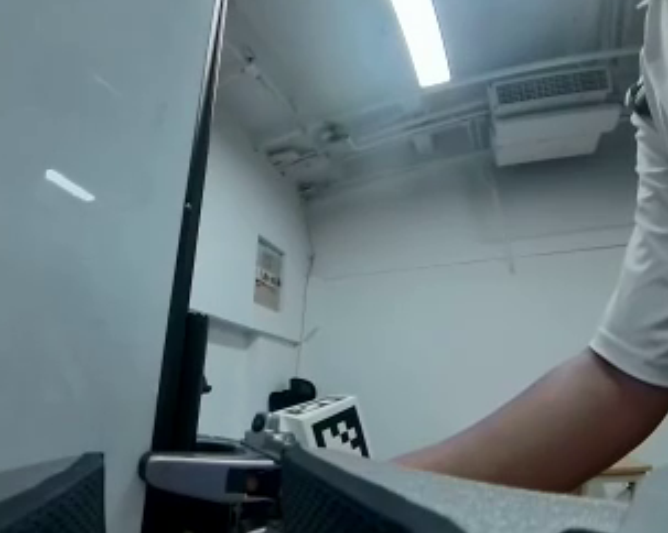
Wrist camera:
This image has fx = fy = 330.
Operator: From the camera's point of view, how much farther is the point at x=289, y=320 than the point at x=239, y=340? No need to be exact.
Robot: 71cm
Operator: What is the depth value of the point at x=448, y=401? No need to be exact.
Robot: 282cm
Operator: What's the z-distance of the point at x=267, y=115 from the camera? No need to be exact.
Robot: 275cm
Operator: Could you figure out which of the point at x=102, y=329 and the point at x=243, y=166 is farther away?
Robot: The point at x=243, y=166
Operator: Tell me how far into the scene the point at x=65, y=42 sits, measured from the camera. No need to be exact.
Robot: 16cm
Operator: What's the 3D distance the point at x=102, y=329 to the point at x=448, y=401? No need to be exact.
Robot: 307cm
